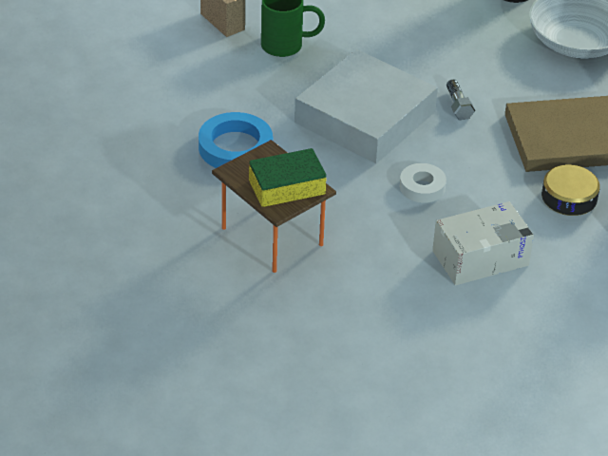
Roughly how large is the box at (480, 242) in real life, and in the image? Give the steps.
True span ≈ 14.1 cm
Edges: (436, 255), (529, 230)
Span in pixels = sqrt((529 - 436)^2 + (255 - 230)^2) = 96 px
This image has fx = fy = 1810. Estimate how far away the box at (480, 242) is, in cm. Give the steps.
Depth = focal length * true span / span in pixels = 1810 * 14.1 / 96 = 265.8 cm
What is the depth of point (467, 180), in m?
2.781
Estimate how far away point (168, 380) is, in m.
2.462
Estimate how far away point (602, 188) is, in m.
2.778
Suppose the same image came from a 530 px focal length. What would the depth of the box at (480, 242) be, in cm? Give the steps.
Depth = focal length * true span / span in pixels = 530 * 14.1 / 96 = 77.8 cm
